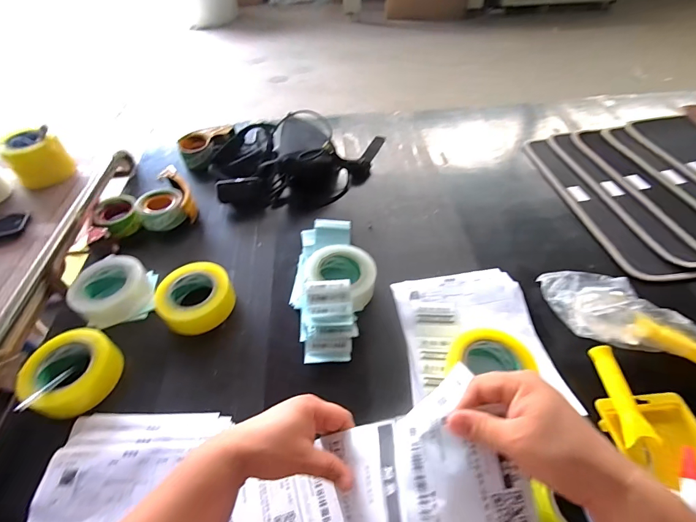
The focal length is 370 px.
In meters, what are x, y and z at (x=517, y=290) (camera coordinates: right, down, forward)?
(0.303, 0.053, 0.656)

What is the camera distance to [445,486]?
29.5cm

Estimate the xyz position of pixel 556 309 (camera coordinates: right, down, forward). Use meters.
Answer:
(0.354, 0.083, 0.621)

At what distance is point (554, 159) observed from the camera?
2.970 feet

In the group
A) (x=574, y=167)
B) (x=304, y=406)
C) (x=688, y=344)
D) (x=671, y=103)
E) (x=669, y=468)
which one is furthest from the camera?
(x=671, y=103)

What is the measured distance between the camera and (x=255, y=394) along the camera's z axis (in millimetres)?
541

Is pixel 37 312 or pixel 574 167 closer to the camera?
pixel 37 312

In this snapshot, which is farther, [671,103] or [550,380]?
[671,103]

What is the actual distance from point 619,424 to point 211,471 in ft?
1.660

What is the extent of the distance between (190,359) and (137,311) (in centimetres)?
13.7

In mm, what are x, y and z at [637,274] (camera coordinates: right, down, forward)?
(549, 26, 694)

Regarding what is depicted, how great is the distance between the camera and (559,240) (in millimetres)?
745

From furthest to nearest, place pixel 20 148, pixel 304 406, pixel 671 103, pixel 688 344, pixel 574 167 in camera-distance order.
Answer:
pixel 671 103, pixel 574 167, pixel 20 148, pixel 688 344, pixel 304 406

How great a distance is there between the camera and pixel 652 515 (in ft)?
0.781

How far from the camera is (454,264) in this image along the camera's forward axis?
70.1 centimetres

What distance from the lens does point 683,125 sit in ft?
3.242

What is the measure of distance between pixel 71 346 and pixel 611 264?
0.942 meters

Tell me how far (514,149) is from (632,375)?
57.9cm

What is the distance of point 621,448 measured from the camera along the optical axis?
473 mm

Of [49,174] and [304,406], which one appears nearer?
[304,406]

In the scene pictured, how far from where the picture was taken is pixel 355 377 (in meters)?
0.560

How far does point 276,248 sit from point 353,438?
440 mm

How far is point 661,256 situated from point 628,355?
249 mm
